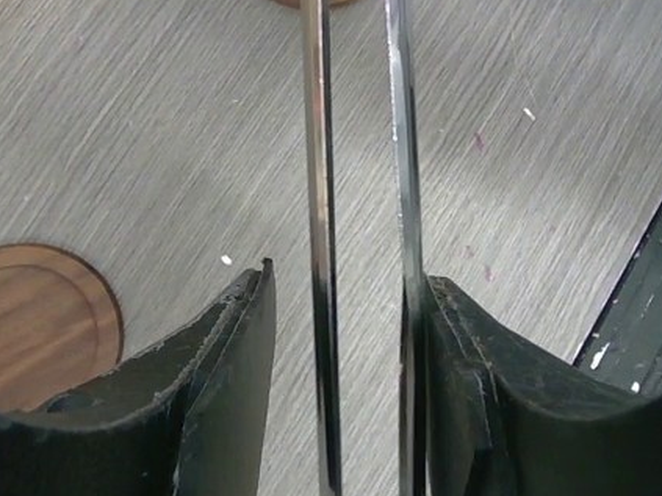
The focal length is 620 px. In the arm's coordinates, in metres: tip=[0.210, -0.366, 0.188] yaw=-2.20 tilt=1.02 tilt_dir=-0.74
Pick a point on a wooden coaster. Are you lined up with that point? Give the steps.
Wooden coaster: pixel (21, 326)
Where the gripper would land if it went straight down: (293, 291)
Error right in the image ≈ -0.128 m
Error up in the image ≈ -0.016 m
Image right, in the arm's axes = (cos(yaw), sin(yaw)) = (cos(-2.20), sin(-2.20)) = (-0.589, -0.808)
Image up, in the arm's axes = (-sin(yaw), cos(yaw)) = (0.808, -0.589)
Move = error right * image right + error up * image up = -0.128 * (-0.589, -0.808) + (-0.016) * (0.808, -0.589) = (0.062, 0.113) m
New position = tip + move = (0.210, -0.366) + (0.062, 0.113) = (0.272, -0.253) m
Distance to move = sqrt(0.062^2 + 0.113^2) = 0.129 m
Lined up (within 0.02 m)? 0.129 >= 0.02, so no
